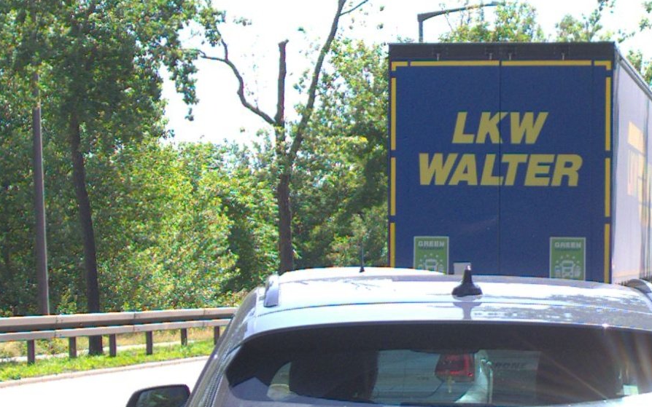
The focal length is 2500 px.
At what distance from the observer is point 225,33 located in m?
40.8

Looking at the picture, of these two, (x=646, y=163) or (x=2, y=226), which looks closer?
(x=646, y=163)

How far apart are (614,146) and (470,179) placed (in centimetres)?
166

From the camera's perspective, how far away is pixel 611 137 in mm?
27933

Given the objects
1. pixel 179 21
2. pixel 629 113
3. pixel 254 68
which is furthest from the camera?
pixel 254 68

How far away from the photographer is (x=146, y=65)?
39.0 meters

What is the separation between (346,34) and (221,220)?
1093 cm

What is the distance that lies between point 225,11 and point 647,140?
1234 cm

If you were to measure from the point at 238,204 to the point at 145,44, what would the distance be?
75.6ft

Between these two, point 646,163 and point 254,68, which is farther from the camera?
point 254,68

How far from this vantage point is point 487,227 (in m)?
28.2

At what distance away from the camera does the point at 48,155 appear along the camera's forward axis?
51.5 m

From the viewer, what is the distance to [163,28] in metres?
37.8

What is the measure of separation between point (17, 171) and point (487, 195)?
82.4 feet

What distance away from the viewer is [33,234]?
53781mm

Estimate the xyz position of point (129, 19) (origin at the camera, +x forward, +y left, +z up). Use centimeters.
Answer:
(3714, 291, 271)

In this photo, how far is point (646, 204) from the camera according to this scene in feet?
97.6

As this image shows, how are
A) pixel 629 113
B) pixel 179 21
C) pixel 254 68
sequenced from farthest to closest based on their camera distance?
pixel 254 68 > pixel 179 21 > pixel 629 113

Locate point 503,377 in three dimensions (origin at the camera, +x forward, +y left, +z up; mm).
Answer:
(5375, -383, -373)

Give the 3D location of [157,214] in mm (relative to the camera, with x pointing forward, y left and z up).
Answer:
(52989, 3571, -231)

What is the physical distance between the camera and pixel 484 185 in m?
28.2

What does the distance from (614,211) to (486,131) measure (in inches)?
66.6
